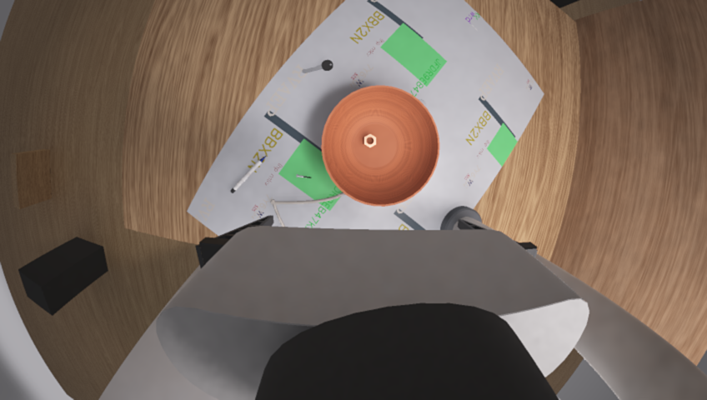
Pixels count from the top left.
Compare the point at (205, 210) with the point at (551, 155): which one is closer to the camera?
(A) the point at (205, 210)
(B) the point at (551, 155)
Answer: A
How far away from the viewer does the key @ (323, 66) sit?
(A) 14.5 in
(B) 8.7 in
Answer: A
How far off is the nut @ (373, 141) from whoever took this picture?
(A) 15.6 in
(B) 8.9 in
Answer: A
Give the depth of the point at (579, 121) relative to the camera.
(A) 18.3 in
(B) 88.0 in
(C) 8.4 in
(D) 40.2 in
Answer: A
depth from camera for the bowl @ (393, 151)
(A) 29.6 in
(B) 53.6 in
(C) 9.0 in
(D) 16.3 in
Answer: D
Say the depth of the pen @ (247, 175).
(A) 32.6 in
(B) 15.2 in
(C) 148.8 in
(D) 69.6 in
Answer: B
